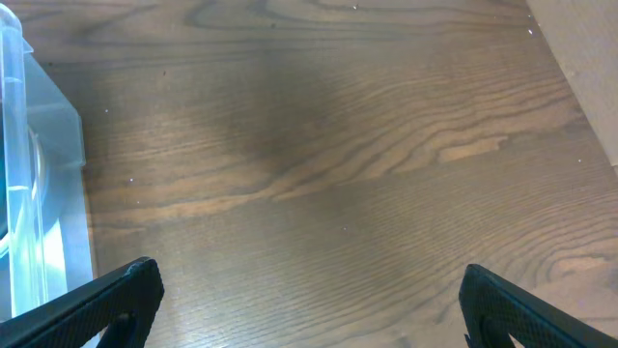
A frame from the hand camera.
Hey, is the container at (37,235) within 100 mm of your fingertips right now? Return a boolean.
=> False
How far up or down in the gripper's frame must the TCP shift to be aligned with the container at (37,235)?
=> 49 mm down
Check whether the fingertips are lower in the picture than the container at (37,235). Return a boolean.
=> True
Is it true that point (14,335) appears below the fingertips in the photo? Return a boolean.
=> True
